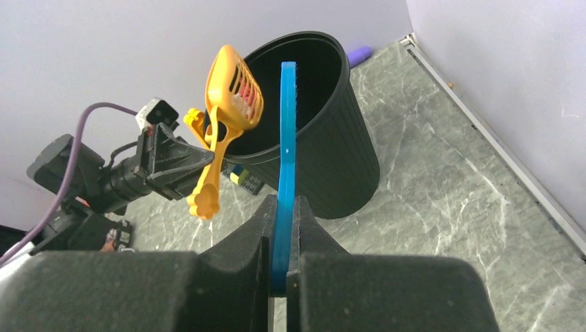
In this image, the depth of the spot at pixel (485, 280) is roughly 3.3 cm.
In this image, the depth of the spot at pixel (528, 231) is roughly 42.8 cm.
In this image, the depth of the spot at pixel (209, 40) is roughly 69.0 cm.
